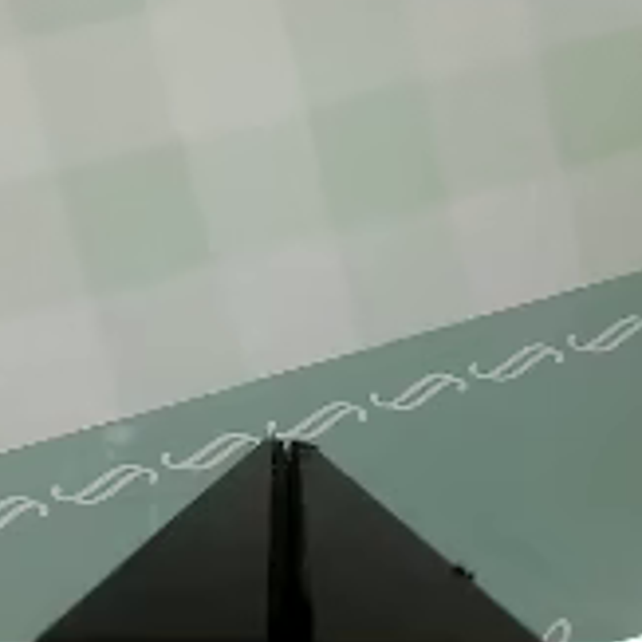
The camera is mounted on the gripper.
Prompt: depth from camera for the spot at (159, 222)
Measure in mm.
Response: 290 mm.

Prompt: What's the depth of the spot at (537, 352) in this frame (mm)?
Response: 315 mm.

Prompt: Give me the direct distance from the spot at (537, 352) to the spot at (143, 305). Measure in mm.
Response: 130 mm.

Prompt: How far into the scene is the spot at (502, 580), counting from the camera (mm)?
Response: 320 mm.

